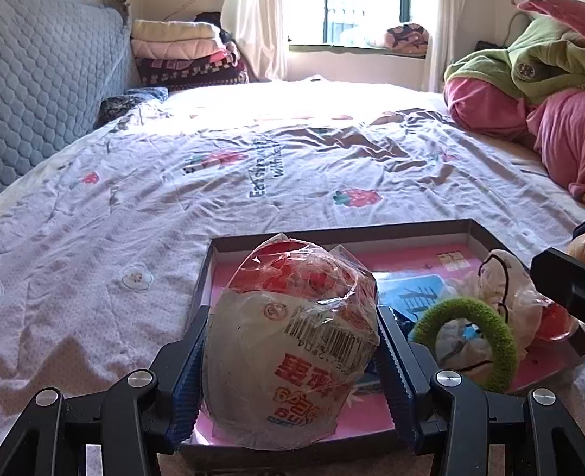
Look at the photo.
- Would you say pixel (264, 162) lies more than 300 millimeters from where the camera is? Yes or no?
- yes
- Would you say pixel (42, 143) lies more than 400 millimeters from where the camera is? Yes or no?
- yes
- Would you say pixel (65, 394) lies more than 88 millimeters from where the camera is? Yes or no?
- yes
- Would you say pixel (568, 163) lies more than 1000 millimeters from where the camera is? Yes or no?
- no
- Would you say pixel (62, 6) lies more than 320 millimeters from where the camera is? Yes or no?
- yes
- Would you say pixel (513, 149) lies more than 560 millimeters from where the camera is? Yes or no?
- yes
